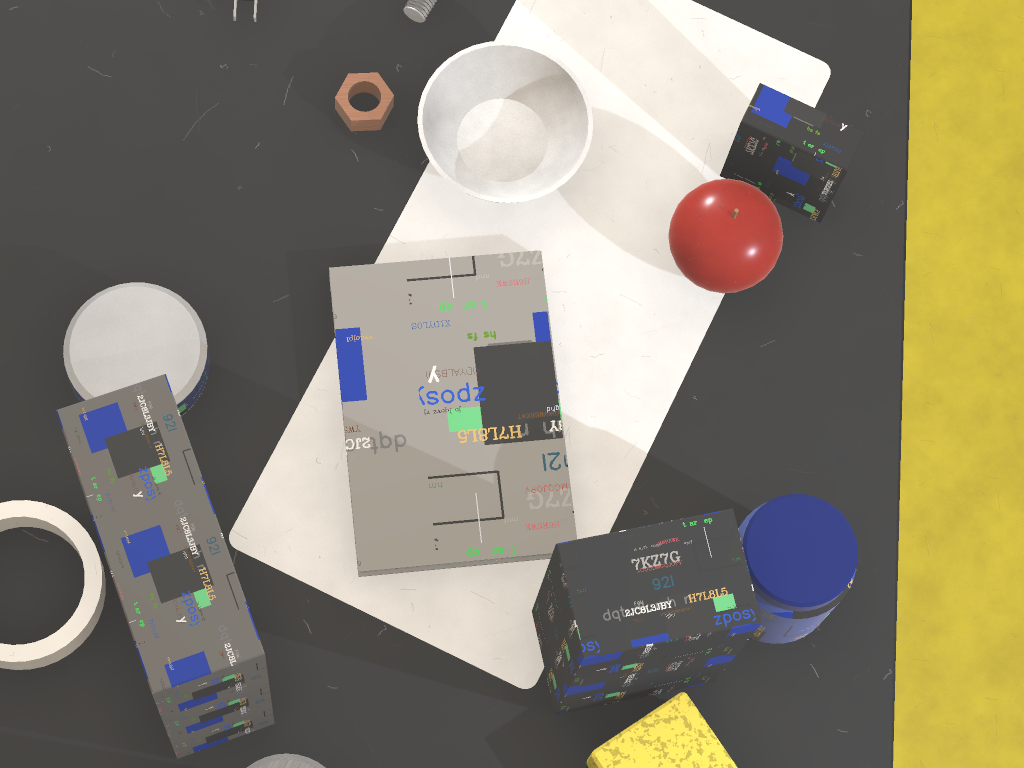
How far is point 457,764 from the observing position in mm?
1415

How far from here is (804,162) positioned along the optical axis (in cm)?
146.8

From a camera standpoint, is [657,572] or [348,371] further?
[348,371]

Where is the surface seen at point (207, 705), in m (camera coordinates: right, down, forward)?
(-0.161, 0.170, 1.288)

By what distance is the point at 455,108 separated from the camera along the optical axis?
153.1 centimetres

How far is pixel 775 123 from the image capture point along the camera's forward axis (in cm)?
145.9

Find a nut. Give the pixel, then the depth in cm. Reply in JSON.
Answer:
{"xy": [366, 86], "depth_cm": 153.2}

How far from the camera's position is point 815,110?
146.3 centimetres

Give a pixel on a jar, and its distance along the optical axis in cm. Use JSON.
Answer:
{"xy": [797, 564], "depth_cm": 136.7}

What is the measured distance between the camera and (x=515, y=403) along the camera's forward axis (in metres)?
1.470

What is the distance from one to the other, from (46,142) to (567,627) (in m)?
0.476

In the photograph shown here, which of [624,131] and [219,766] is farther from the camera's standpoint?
[624,131]

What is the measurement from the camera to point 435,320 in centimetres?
148.2

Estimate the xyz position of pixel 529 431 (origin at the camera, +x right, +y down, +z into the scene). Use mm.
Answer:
(11, 29, 1465)

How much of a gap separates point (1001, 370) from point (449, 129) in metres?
1.071

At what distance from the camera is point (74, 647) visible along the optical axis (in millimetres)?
1415

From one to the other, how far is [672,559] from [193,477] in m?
0.256

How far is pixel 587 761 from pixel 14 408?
0.403 metres

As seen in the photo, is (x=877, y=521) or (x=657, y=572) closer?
(x=657, y=572)
